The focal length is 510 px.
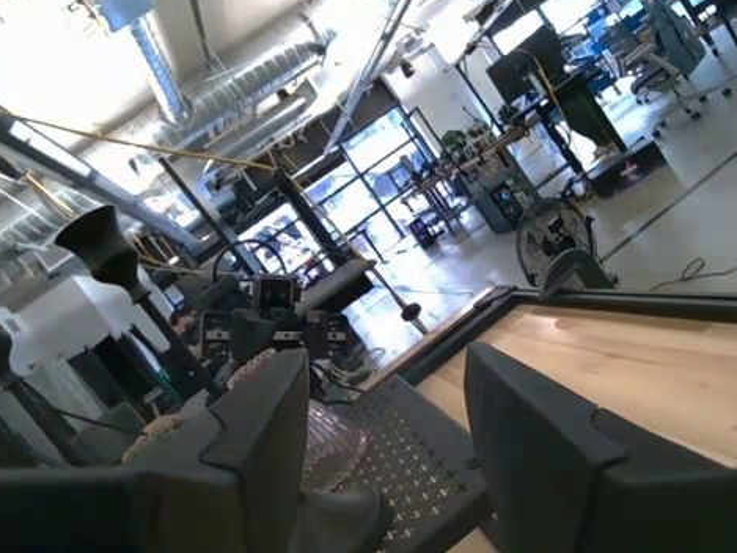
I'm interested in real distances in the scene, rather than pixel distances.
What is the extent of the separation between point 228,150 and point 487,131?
2739 mm

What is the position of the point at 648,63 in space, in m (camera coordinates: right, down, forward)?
(2.643, -2.018, 4.928)

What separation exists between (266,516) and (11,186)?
5.027 meters

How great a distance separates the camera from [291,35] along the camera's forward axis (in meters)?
4.815

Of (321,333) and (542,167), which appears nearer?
(321,333)

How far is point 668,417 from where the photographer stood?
40.1 cm

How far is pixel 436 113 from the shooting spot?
5575 mm

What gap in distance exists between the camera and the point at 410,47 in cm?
549.0

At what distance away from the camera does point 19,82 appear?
3315mm

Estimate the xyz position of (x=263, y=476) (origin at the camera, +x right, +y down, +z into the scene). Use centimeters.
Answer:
(-1.4, 2.6, 6.5)

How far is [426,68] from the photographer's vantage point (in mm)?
5517

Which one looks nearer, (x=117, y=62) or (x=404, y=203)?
(x=117, y=62)

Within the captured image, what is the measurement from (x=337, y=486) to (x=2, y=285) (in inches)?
249.18

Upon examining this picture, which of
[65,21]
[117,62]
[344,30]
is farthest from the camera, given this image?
[344,30]

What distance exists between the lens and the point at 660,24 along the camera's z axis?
4.714m

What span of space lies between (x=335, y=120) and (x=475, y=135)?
1.533m

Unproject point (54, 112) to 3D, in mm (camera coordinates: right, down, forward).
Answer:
(-2430, -1269, 3785)

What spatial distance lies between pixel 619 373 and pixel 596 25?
17.597 feet

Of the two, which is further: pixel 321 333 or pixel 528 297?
pixel 528 297

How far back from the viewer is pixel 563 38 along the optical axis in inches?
186.73

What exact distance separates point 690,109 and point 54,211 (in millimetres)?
5779

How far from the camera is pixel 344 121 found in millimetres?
5525

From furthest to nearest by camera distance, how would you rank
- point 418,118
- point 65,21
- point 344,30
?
point 418,118 → point 344,30 → point 65,21
